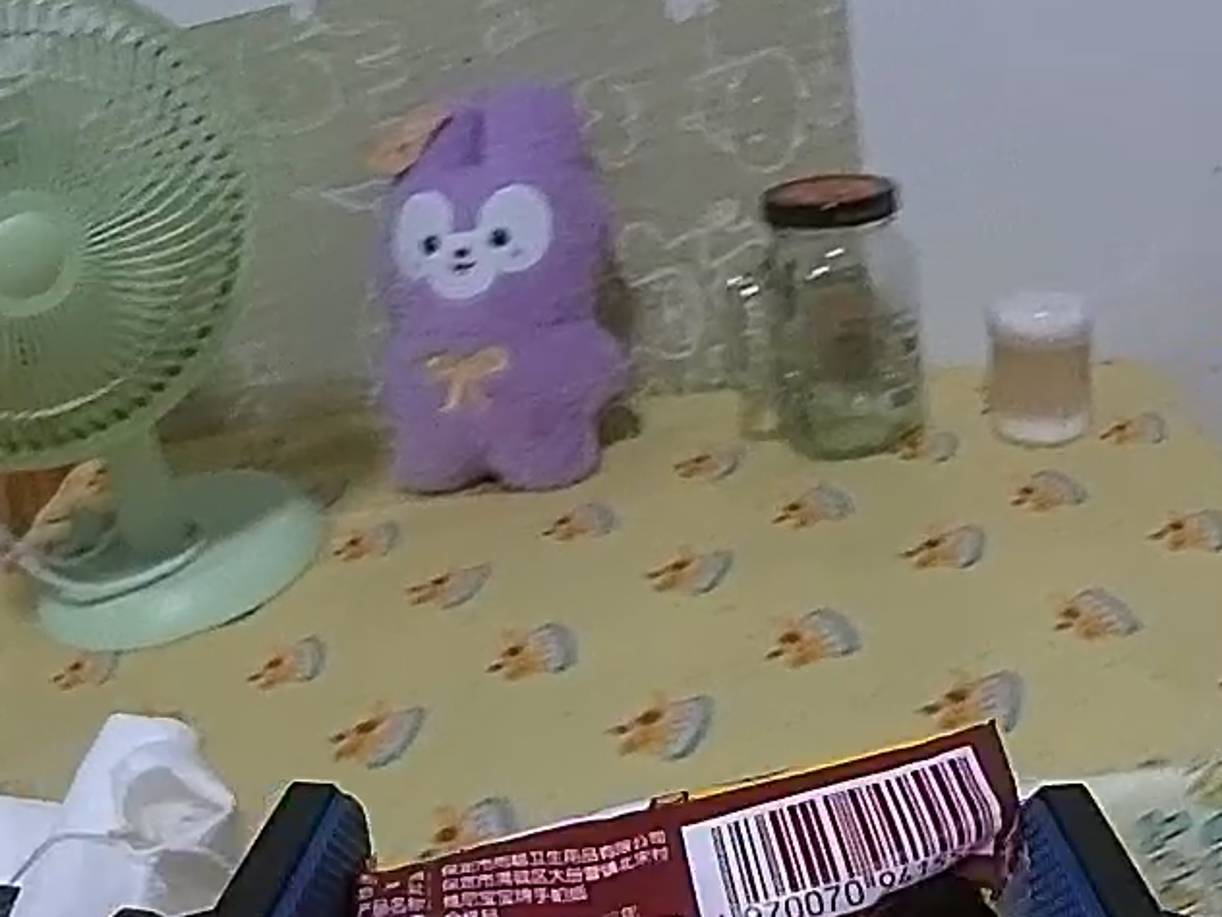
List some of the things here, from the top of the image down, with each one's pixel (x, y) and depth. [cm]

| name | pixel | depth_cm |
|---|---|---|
| glass jar | [828, 354] | 61.8 |
| purple plush toy | [499, 362] | 62.5 |
| white small container | [1039, 376] | 61.3 |

